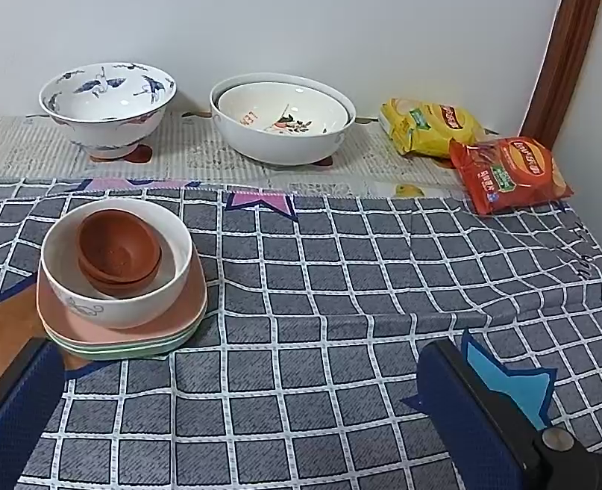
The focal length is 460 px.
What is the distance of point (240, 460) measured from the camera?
30.5 cm

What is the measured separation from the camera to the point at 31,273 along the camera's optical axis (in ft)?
1.241

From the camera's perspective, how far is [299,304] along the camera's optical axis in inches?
16.60

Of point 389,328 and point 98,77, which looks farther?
point 98,77

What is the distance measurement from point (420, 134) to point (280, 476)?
0.507 m

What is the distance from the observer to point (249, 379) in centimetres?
35.8

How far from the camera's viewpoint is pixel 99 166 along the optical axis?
53.6cm

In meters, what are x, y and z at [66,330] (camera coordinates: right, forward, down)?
(-0.182, 0.322, 0.070)

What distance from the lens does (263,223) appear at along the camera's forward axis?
1.649 ft

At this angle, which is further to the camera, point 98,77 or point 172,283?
point 98,77

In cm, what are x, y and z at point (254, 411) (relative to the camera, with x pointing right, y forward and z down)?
(-3.3, 33.8, 12.9)

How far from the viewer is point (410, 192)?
590 millimetres

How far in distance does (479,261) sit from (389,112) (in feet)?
0.963

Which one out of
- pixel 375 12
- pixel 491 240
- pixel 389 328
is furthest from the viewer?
pixel 375 12

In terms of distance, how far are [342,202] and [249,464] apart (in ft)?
1.093

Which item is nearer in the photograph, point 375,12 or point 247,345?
point 247,345

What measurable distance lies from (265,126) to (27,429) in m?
0.605

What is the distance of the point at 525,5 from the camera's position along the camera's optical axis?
0.674 metres

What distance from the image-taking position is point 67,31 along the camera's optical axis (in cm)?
54.9

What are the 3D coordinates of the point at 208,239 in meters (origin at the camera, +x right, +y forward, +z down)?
(-0.095, 0.469, -0.005)

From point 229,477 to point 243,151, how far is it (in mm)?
393

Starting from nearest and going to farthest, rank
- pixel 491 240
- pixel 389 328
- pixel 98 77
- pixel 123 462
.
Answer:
1. pixel 123 462
2. pixel 389 328
3. pixel 491 240
4. pixel 98 77

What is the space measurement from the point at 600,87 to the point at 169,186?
753 millimetres
